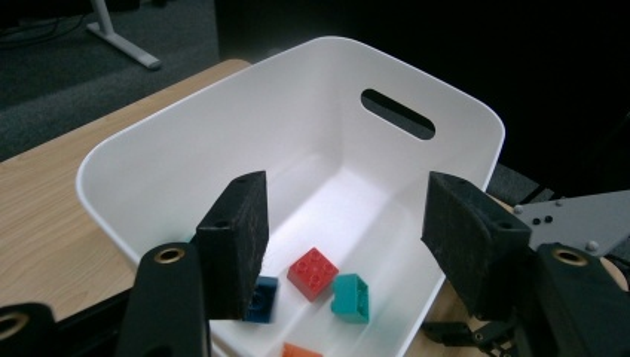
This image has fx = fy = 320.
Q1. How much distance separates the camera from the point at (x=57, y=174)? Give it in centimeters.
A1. ~32.2 cm.

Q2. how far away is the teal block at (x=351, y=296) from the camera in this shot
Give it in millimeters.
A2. ~254 mm.

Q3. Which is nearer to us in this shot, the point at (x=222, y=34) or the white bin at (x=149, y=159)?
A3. The white bin at (x=149, y=159).

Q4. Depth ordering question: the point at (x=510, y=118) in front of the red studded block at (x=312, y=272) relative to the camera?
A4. No.

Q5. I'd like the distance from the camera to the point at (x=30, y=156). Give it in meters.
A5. ~0.330 m.

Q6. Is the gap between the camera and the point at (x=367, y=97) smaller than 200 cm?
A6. Yes.

